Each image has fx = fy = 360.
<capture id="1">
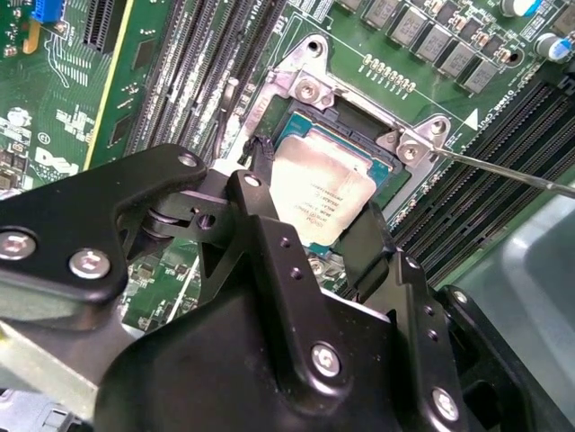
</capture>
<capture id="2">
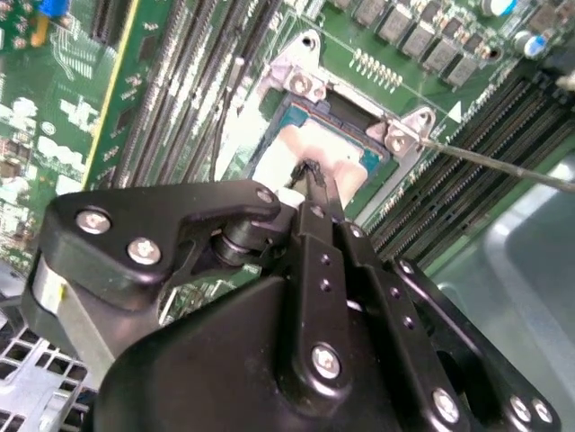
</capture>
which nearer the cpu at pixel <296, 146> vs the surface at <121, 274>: The surface at <121, 274>.
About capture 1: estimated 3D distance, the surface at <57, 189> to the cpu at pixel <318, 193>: 9 cm.
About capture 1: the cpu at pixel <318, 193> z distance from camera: 15 cm.
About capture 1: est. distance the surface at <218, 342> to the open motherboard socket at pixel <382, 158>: 10 cm.
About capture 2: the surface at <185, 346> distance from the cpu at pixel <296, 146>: 10 cm.
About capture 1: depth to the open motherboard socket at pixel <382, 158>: 14 cm.
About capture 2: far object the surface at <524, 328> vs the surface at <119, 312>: The surface at <524, 328>.
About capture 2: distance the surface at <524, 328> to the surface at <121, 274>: 15 cm.
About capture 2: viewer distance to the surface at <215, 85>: 14 cm.
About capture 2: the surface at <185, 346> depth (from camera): 6 cm.
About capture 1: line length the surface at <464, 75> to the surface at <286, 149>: 7 cm.
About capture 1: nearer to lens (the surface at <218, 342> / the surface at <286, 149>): The surface at <218, 342>.
